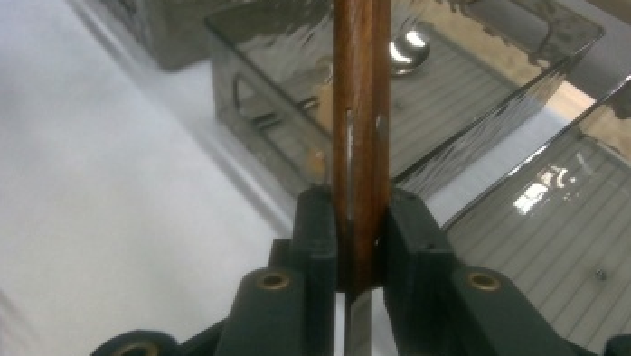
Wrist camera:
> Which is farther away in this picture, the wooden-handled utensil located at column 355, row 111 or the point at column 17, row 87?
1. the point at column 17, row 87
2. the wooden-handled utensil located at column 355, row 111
1.
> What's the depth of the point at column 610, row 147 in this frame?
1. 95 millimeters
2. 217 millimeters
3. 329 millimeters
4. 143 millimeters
3.
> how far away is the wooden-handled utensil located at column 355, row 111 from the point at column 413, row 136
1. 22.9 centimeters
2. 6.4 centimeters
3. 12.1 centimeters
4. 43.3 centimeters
1.
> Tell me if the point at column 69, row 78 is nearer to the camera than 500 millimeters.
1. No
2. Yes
2.
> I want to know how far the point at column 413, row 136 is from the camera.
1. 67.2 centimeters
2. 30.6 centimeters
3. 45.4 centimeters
2.
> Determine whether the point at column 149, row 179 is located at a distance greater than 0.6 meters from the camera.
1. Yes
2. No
2.
